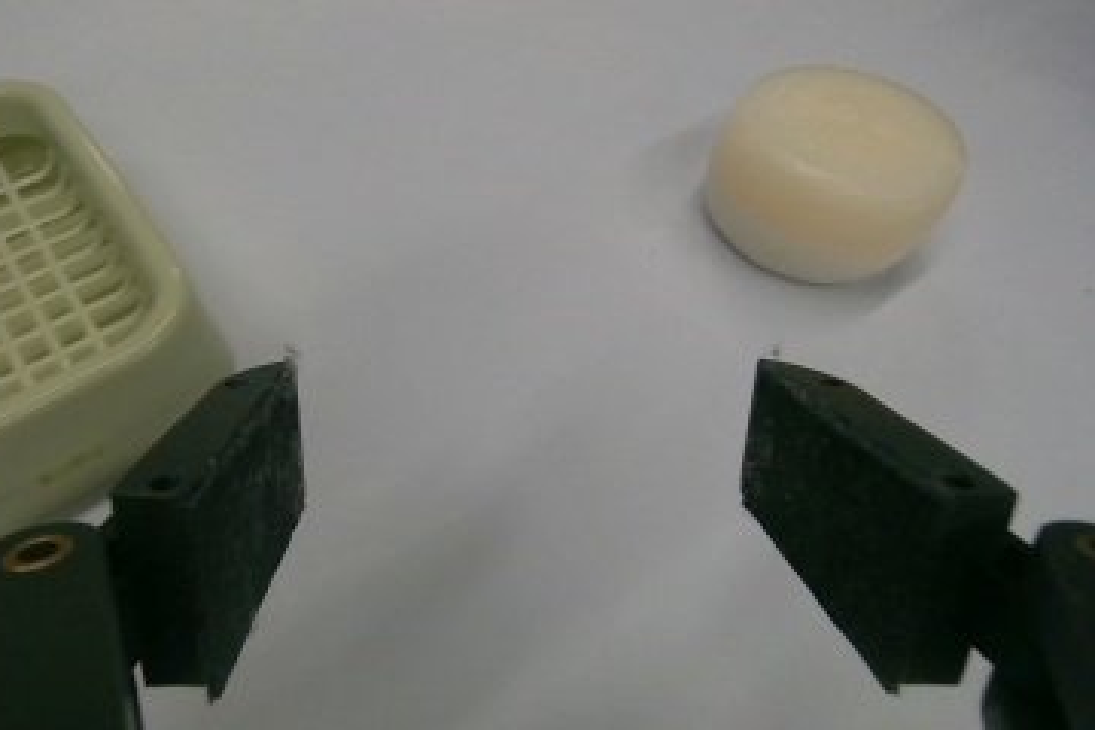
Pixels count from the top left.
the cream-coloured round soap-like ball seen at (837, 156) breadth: 61 millimetres
